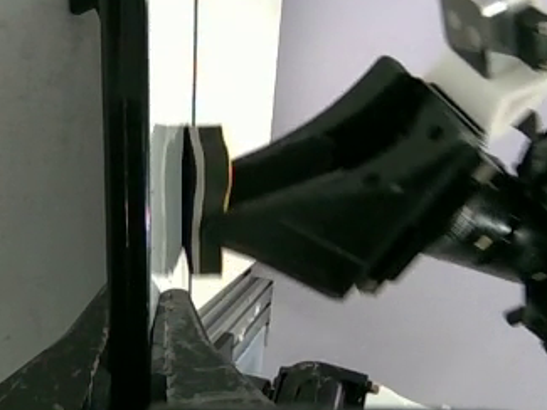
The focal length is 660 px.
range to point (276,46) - 77.6 cm.
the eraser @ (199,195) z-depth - 29.4 cm.
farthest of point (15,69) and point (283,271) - Point (283,271).
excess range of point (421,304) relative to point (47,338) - 52.2 cm.
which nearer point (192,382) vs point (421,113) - Point (192,382).
